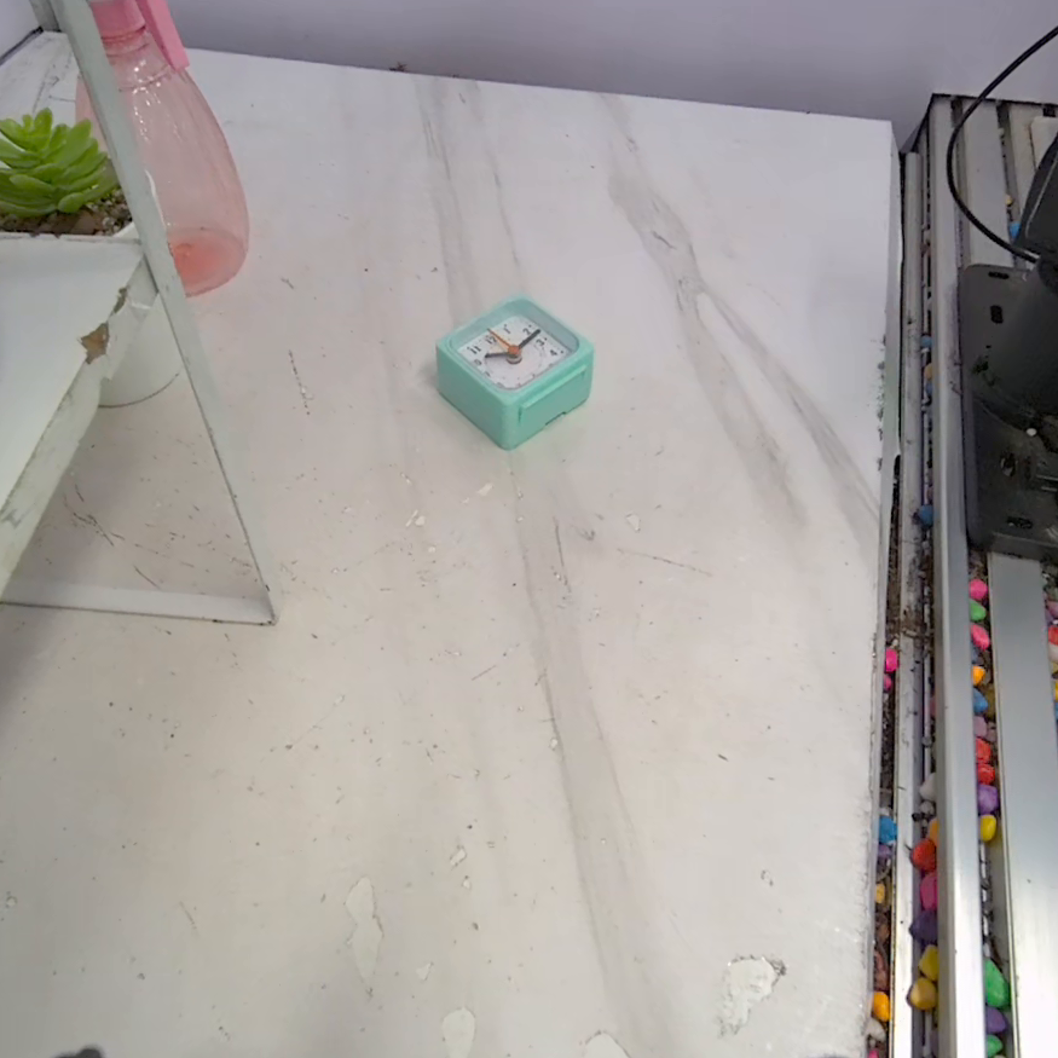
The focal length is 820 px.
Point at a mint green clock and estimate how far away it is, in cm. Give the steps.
Location: (516, 364)
Opposite edges: (455, 407), (572, 331)
Apparent size = sqrt((572 - 455)^2 + (407 - 331)^2) = 140 px
True size: about 7.1 cm
Distance = focal length * true size / apparent size = 820 * 7.1 / 140 = 41.6 cm
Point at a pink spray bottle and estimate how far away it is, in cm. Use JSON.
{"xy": [185, 152], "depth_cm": 45.6}
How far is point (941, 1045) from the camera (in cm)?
26.9
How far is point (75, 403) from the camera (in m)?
0.202
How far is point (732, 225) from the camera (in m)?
0.521
